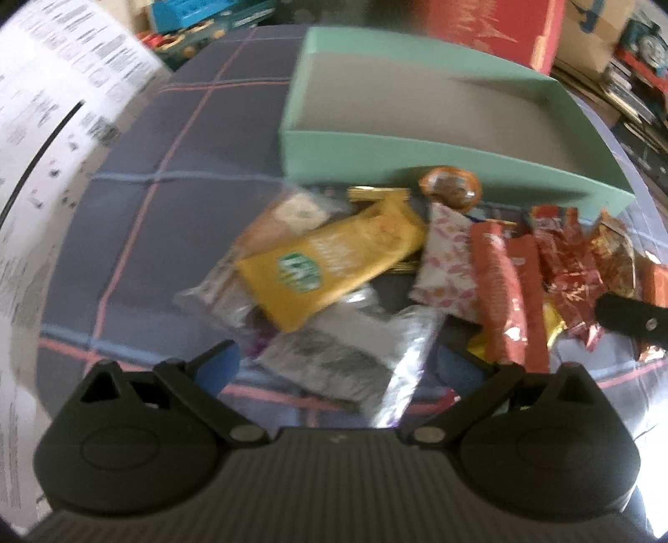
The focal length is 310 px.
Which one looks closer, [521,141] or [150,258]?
[150,258]

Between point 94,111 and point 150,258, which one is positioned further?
point 94,111

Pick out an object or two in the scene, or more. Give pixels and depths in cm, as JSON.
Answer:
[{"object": "silver packet", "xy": [355, 355], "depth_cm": 16.5}]

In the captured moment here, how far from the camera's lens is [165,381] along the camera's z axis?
0.246 ft

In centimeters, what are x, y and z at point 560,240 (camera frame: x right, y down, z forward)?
(18.3, -2.2, 20.5)

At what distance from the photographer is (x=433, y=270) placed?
0.196 meters

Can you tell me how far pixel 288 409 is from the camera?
17.1cm

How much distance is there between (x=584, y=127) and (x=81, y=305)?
0.599 m

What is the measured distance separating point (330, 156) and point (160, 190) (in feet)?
0.519

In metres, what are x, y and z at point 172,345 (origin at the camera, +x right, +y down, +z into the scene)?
(-0.110, 0.052, 0.182)

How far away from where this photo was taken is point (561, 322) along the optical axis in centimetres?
18.8

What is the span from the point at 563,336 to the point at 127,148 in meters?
0.469

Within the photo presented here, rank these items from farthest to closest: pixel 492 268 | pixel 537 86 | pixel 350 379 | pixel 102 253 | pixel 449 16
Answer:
pixel 449 16 → pixel 537 86 → pixel 102 253 → pixel 492 268 → pixel 350 379

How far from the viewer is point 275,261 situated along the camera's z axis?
0.588ft

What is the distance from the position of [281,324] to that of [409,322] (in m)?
0.071

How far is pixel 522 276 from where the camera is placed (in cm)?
19.5

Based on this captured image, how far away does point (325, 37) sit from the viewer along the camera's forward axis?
1.062 feet

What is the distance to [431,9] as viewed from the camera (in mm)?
472
